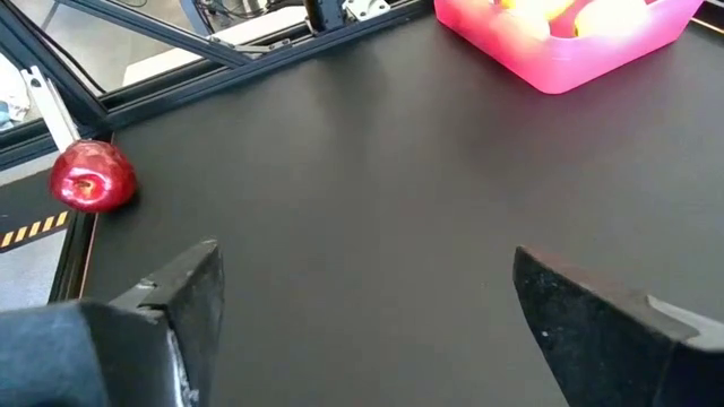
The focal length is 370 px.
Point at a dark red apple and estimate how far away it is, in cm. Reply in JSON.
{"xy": [93, 179], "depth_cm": 37.1}
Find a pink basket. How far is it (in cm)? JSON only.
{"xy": [566, 45], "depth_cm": 34.5}
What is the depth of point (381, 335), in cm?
26.5
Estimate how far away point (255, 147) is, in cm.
43.0
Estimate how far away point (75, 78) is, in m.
0.467
